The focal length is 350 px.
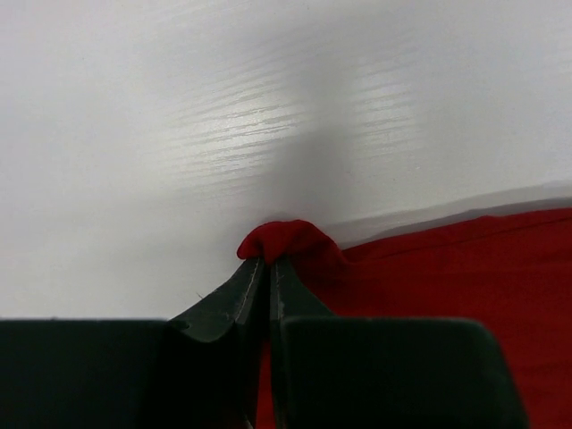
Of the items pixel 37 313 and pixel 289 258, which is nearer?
pixel 289 258

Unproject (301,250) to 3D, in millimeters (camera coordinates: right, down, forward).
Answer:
(8, 12, 142)

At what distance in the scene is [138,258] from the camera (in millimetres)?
159

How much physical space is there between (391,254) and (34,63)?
162 mm

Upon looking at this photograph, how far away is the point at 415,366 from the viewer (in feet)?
0.105

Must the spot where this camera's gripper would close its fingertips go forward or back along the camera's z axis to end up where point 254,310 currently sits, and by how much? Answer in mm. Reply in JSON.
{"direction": "back", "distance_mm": 60}

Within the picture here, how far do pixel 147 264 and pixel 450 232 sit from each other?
13.1cm

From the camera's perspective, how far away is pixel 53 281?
0.549ft

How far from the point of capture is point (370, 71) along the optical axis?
0.417ft

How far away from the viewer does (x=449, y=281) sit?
13.8 cm

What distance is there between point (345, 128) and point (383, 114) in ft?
0.049

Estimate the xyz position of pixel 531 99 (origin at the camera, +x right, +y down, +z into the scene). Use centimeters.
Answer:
(9.0, -4.3, 12.5)

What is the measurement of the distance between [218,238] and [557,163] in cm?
13.6

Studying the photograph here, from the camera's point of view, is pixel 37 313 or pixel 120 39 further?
pixel 37 313

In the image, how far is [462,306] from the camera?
140mm

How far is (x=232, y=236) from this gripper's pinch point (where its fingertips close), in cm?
1.9

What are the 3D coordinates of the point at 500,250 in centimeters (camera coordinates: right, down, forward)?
(8.3, 1.2, 13.2)

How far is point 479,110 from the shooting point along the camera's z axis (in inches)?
5.01

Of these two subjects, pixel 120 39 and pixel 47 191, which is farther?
pixel 47 191

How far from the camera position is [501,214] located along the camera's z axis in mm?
137

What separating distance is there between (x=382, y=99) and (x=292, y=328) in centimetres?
11.6

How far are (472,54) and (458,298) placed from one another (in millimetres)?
92

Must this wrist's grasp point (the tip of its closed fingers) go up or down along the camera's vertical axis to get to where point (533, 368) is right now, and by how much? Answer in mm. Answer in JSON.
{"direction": "down", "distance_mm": 45}

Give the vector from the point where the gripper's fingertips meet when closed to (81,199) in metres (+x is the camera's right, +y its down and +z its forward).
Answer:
(-0.083, -0.026, 0.004)

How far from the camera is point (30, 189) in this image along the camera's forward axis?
0.506 feet
